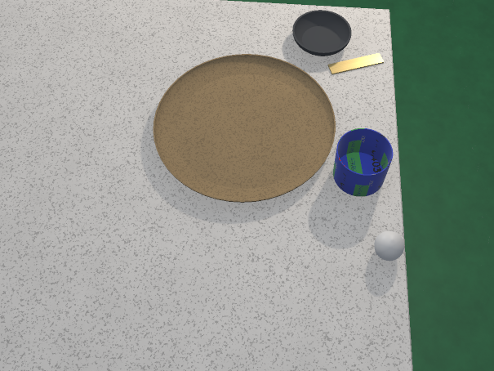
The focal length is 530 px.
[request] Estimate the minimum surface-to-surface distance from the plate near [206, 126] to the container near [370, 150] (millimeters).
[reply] 12
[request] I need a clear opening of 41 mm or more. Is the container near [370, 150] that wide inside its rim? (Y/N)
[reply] Y
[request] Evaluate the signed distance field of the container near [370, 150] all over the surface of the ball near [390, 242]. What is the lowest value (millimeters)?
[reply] 69
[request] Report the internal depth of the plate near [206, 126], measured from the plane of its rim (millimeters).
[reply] 15
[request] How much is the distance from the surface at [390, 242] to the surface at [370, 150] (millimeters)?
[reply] 162
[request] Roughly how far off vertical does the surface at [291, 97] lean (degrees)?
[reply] 90
